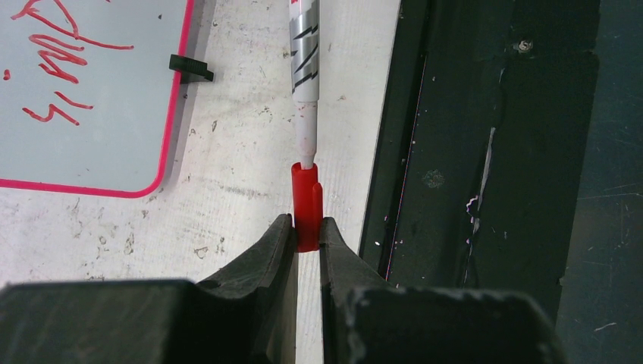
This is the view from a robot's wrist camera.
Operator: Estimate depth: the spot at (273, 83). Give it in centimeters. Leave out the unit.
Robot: 30.8
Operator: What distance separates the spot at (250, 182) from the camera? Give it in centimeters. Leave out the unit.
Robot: 30.7
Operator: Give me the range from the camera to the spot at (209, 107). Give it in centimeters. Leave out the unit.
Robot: 31.8
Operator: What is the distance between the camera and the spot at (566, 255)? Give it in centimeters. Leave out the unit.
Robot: 25.4
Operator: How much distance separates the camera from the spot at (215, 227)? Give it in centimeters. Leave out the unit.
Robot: 31.1
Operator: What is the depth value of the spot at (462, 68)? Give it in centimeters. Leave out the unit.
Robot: 27.8
